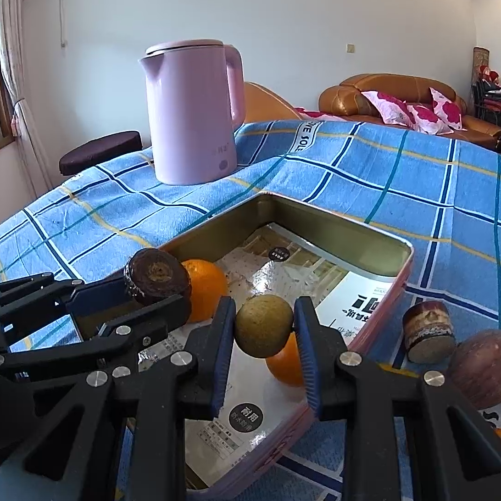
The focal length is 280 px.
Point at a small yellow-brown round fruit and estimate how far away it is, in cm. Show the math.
Pixel: (262, 328)
Opposite edges: (235, 319), (289, 332)
Span in pixels = sqrt((289 - 235)**2 + (332 - 319)**2) = 56 px
Real span ~ 2.2 cm
Depth = focal length * real span / span in pixels = 280 * 2.2 / 56 = 11.0 cm
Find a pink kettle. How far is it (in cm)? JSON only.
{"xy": [196, 105], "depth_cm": 35.7}
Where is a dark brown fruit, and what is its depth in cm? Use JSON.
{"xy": [155, 275], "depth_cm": 15.2}
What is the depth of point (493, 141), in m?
2.16
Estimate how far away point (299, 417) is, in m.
0.10
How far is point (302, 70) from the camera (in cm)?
220.0
